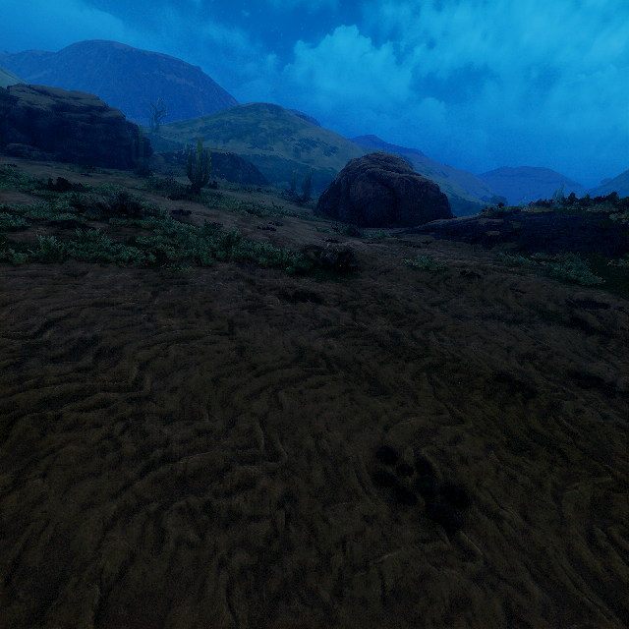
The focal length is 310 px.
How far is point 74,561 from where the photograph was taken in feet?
5.25

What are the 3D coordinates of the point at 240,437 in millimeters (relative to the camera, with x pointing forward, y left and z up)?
(2521, 595, -989)

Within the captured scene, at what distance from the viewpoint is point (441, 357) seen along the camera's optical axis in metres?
4.39

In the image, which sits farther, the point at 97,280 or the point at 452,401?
the point at 97,280

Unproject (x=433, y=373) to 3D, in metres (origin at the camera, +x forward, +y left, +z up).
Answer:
(3.97, -1.51, -0.75)

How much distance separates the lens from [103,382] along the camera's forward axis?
2820mm

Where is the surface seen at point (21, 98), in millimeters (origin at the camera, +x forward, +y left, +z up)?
(20734, 19341, 14222)

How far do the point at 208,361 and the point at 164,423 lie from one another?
3.09 feet

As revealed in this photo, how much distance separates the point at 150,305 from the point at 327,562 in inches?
150

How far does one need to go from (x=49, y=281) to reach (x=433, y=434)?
534 centimetres

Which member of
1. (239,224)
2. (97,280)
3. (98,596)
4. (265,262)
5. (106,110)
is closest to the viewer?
(98,596)

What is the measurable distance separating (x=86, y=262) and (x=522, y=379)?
702cm

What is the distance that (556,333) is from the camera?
18.9 ft

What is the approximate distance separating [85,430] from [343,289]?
4.99 m

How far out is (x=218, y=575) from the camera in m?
1.66

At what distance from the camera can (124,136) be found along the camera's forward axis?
2625cm

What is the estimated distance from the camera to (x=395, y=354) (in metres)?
4.31

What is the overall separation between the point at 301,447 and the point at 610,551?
7.40 feet

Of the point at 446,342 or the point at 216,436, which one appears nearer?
the point at 216,436

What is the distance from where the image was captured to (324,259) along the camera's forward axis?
313 inches

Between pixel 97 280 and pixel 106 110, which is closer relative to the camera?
pixel 97 280

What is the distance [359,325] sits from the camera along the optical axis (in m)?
5.00

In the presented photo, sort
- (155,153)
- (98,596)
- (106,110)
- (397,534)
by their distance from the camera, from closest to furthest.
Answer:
(98,596)
(397,534)
(106,110)
(155,153)
